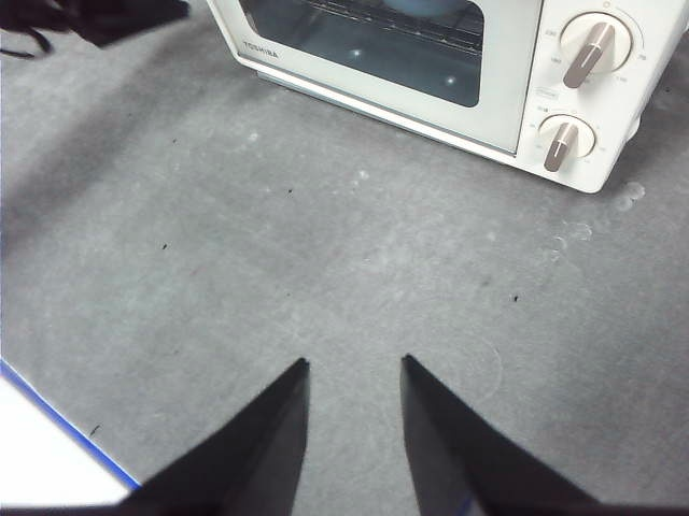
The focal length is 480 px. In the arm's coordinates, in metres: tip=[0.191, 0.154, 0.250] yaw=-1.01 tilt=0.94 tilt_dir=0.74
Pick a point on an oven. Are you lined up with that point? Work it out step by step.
Oven: at (507, 97)
Where the gripper would land if lowered straight down: (429, 482)
Offset right in the image ≈ 0.076 m
Offset up in the image ≈ 0.225 m
Image right, in the arm's axes = (cos(yaw), sin(yaw)) = (cos(-1.01), sin(-1.01)) = (0.532, -0.847)
Image up, in the arm's axes = (-sin(yaw), cos(yaw)) = (0.847, 0.532)
Move = offset right · image right + offset up · image up = 0.076 · (0.532, -0.847) + 0.225 · (0.847, 0.532) = (0.231, 0.055) m
New position = tip + move = (0.191, 0.154) + (0.231, 0.055) = (0.422, 0.209) m
Length of the move = √(0.231² + 0.055²) = 0.237 m
Lined up (within 0.02 m)? 0.237 ≥ 0.02, so no
